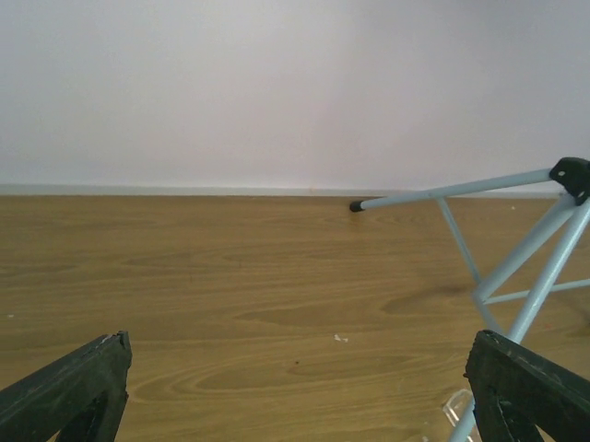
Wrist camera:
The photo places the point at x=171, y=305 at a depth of 0.423 m.
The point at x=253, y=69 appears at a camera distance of 0.465 m.
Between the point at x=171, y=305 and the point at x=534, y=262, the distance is 0.591 m.
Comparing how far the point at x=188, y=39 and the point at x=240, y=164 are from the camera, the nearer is the point at x=188, y=39.
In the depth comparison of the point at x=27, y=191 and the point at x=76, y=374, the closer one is the point at x=76, y=374.
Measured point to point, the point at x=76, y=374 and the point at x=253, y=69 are 0.455 m apart.
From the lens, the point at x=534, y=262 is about 0.616 m away.
